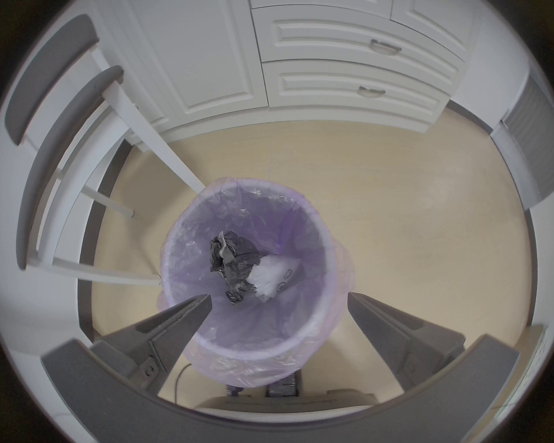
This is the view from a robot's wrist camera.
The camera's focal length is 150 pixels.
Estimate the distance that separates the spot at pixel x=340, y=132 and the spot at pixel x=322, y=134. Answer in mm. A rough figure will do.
80 millimeters.

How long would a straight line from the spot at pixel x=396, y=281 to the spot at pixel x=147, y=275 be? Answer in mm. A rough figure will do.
819 millimeters.

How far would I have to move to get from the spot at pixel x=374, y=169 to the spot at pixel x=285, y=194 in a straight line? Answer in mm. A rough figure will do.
460 millimeters.

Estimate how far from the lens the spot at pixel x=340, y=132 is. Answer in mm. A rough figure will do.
533 millimeters.

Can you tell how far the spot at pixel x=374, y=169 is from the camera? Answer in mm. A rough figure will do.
461 millimeters.

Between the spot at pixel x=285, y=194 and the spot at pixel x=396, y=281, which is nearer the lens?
The spot at pixel x=285, y=194.

